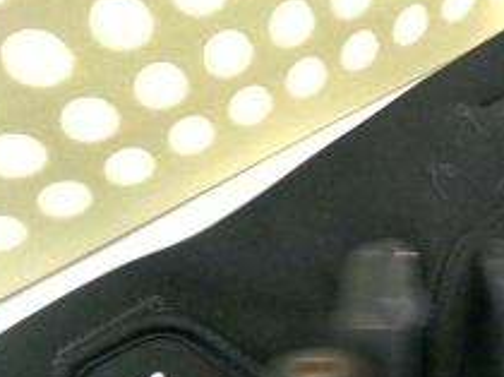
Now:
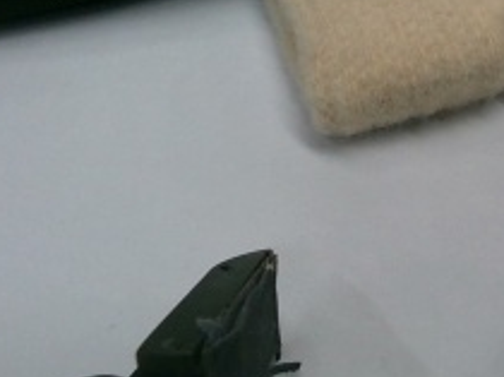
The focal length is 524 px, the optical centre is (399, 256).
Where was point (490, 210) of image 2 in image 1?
out of view
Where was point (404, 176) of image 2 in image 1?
out of view
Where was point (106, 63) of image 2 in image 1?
out of view
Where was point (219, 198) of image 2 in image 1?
out of view
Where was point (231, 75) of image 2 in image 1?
out of view
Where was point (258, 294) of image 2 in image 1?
on the gripper
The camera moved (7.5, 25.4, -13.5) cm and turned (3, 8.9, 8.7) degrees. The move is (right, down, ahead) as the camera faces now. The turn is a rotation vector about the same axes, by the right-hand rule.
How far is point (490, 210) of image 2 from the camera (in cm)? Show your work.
Same point in image 1: out of view, so can't triangulate
Depth ≈ 13.0 cm
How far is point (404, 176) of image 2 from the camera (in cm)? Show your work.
Same point in image 1: out of view, so can't triangulate
Depth ≈ 13.5 cm
